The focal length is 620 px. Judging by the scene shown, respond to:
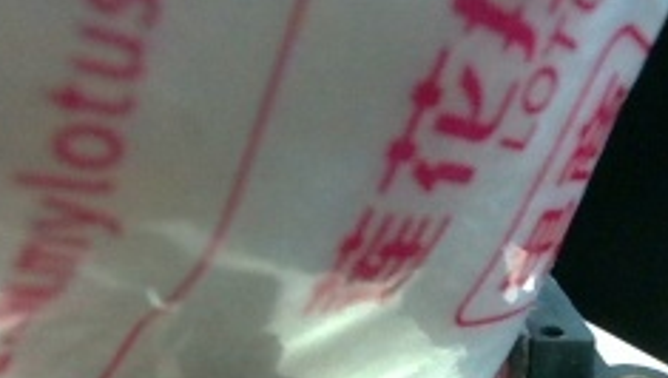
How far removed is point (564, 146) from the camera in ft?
0.24

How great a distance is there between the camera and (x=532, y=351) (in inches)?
2.88

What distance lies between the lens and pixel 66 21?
40mm

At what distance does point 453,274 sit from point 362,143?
0.063 feet

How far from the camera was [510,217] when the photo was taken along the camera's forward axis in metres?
0.07

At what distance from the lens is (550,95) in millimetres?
67

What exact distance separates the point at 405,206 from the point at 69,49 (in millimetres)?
31

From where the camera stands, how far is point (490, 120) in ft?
0.22

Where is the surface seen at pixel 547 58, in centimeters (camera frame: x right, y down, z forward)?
(2.2, -1.3, 6.4)

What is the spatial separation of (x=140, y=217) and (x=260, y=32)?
0.056ft

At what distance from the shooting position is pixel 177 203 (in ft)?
0.16

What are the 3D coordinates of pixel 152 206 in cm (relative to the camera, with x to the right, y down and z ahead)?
(-1.4, 0.1, 4.9)

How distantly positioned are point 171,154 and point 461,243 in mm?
33

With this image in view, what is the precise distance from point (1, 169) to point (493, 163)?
0.158ft

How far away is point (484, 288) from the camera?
64 mm

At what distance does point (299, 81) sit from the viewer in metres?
0.05

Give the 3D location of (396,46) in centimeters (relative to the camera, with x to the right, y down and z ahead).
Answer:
(0.5, -1.1, 4.7)
